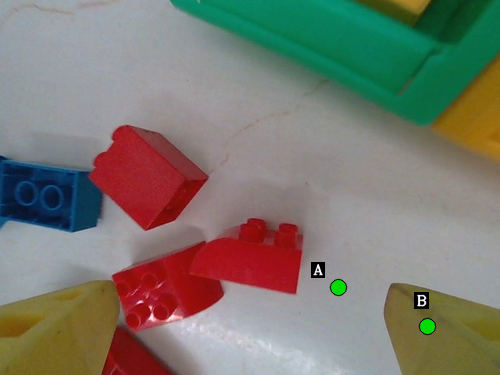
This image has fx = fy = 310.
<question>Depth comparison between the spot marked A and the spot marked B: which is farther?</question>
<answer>Probably the spot marked A.</answer>
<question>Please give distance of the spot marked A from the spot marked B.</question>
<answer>Somewhere around 8.2 cm.</answer>
